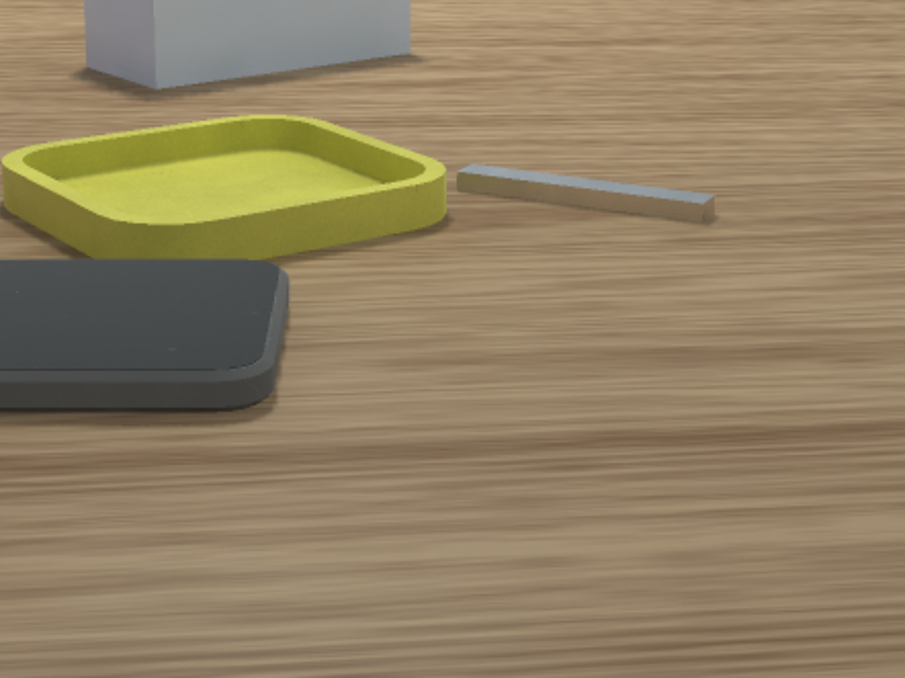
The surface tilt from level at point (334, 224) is 90 degrees.
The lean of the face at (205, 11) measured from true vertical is 0 degrees.
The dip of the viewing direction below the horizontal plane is 20 degrees.
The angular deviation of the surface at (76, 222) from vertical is 0 degrees.
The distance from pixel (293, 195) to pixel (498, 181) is 54 mm.
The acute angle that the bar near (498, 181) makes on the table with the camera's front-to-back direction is 64 degrees.
